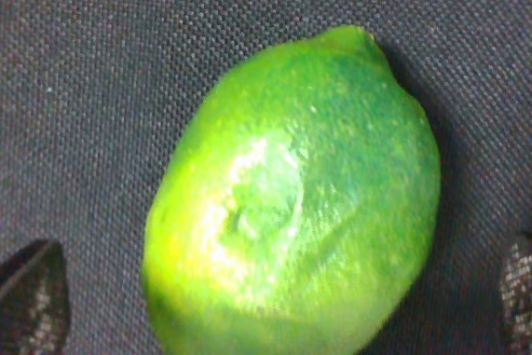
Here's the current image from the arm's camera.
fingertip distance (the lime) (m):
0.02
